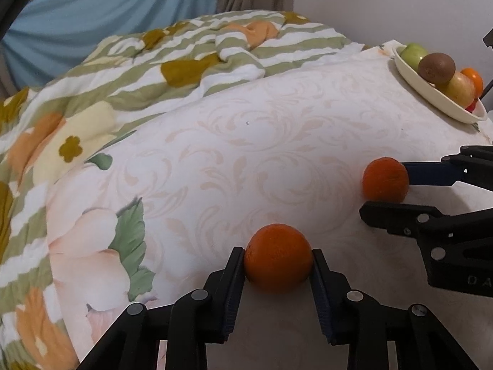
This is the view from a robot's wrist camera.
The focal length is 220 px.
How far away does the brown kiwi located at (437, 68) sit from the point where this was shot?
About 18.6 cm from the camera.
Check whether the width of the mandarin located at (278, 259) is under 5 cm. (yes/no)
Yes.
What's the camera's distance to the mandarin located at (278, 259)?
The camera is 9.6 cm from the mandarin located at (278, 259).
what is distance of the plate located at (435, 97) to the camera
Looks like 21.8 cm.
